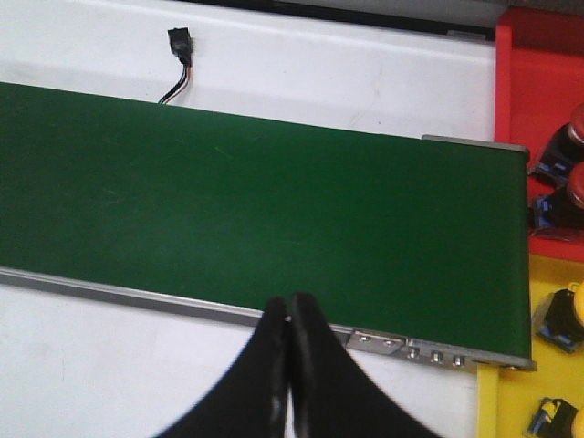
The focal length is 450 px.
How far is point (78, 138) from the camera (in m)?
0.34
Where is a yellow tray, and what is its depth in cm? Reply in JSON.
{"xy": [509, 394], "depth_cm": 32.7}
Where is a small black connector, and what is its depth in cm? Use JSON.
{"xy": [181, 43], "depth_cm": 45.3}
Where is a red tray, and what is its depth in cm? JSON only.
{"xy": [540, 45], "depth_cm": 44.2}
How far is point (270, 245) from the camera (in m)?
0.31
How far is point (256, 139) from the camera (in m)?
0.34
